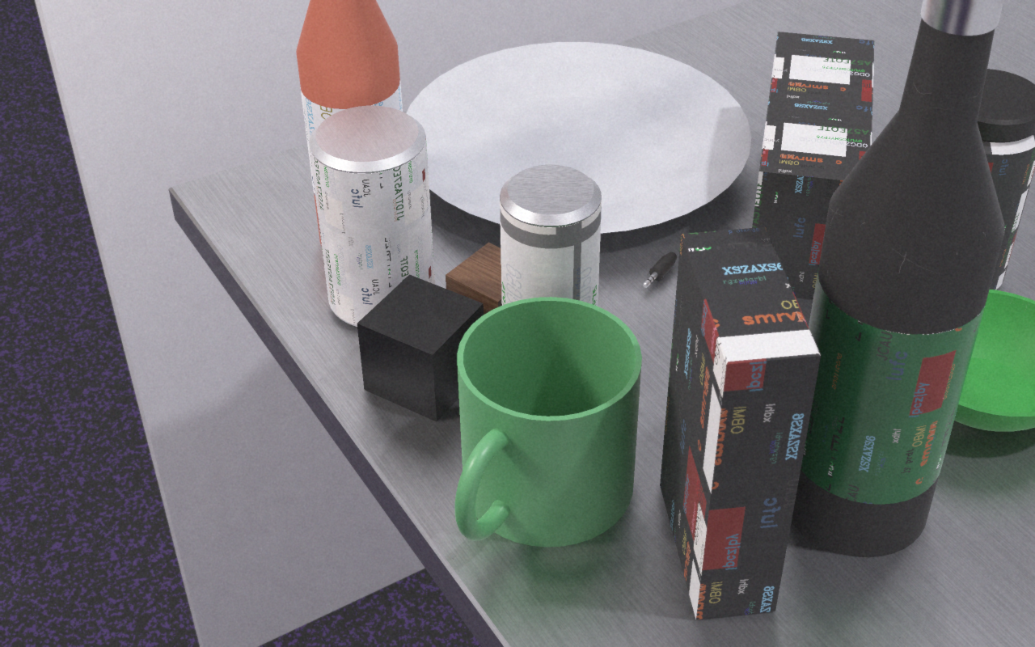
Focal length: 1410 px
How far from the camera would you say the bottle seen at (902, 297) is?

60.5 cm

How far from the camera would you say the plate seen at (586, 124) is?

101.5 cm

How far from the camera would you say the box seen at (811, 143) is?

83.7 cm

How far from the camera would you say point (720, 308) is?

60.1 cm

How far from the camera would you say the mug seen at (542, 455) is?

67.8 cm

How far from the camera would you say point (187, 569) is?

153.0 cm

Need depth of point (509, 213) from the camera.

72.1 cm

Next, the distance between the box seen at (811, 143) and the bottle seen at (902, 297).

25.2 cm

